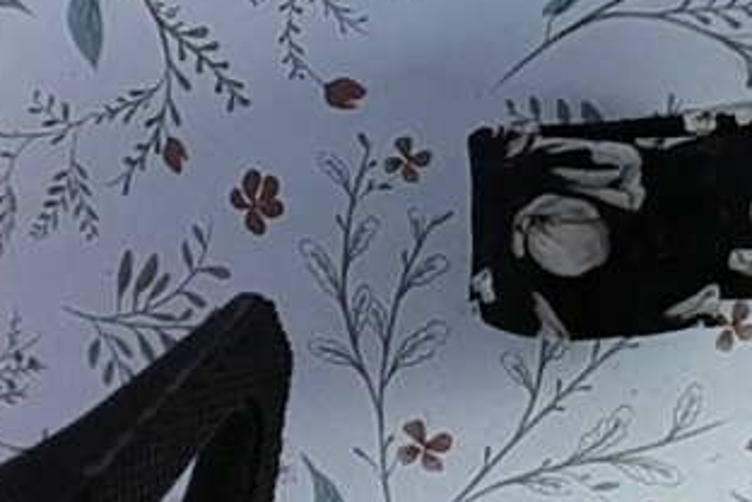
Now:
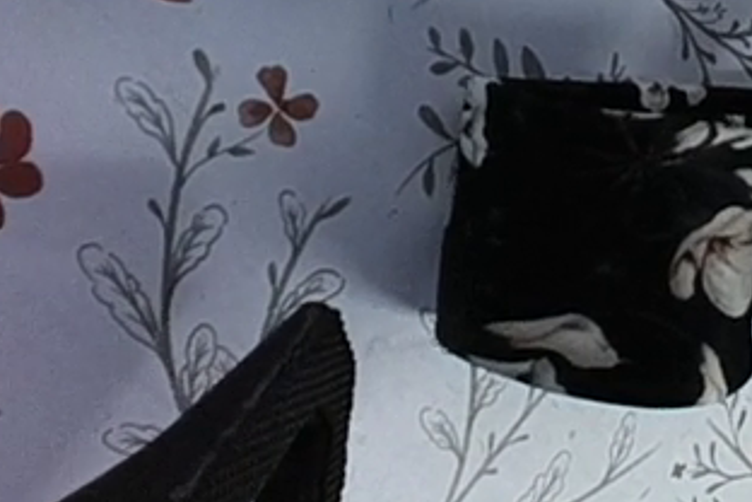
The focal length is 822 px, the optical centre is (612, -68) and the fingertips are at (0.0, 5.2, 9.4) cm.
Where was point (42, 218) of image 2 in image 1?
[283, 227]
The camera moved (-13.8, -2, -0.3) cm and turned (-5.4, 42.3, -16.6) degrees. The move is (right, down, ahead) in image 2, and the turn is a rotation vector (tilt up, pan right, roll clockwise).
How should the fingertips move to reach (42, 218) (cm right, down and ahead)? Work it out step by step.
Match in image 1: (283, 227)
Lens distortion: large, but it mostly cancels out here
Corrected for the turn = (283, 227) rotated by (5.4, -42.3, 16.6) degrees = (-1233, 50)
Shift in x = -1233 - 42 = -1275 px
Pixels from centre = -1233 - 612 = -1845 px
Depth = (focal length × move right - pixels from centre × move ahead) / shift = (822 × (-13.8) - (-1845) × (-0.3)) / (-1275) = (-11343.6 - 553.5) / (-1275) = -11897.1 / (-1275) = 9.3 cm
Right of the camera ≈ -8.1 cm
Down from the camera ≈ 4.1 cm
Offset = (right, down, depth) - fingertips = (-8.1, 4.1, 9.3) - (0.0, 5.2, 9.4) = (-8.1, -1.1, -0.1) cm
Between the fingers? no
